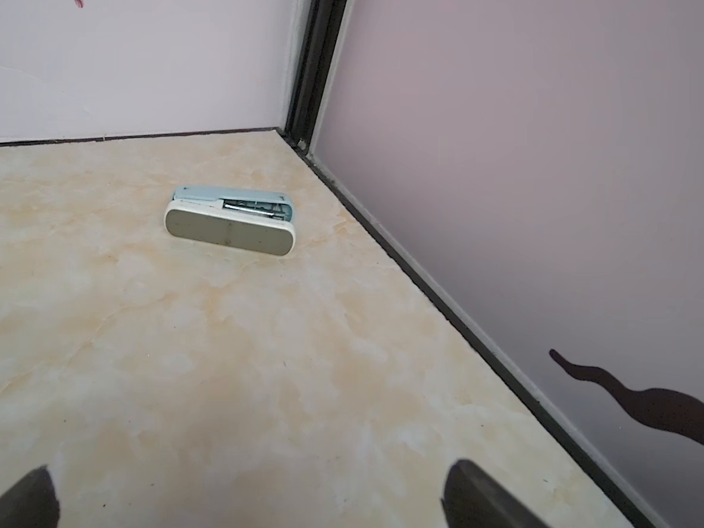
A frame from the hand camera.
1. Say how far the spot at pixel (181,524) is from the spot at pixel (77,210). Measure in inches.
Between the spot at pixel (181,524) and the spot at pixel (77,210), the distance is 9.5 in.
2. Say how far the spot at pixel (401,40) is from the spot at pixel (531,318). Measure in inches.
Between the spot at pixel (401,40) and the spot at pixel (531,318), the distance is 10.7 in.
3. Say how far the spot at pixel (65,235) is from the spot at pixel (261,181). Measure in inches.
Between the spot at pixel (65,235) and the spot at pixel (261,181), the distance is 7.5 in.
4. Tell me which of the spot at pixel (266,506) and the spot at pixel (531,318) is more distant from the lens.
Between the spot at pixel (266,506) and the spot at pixel (531,318), the object deeper in the scene is the spot at pixel (531,318).
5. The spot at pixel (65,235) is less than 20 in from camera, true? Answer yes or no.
yes
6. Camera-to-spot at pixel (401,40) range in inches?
From where the picture was taken, the spot at pixel (401,40) is about 16.6 in away.
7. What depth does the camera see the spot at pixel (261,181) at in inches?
The spot at pixel (261,181) appears at a camera distance of 15.7 in.
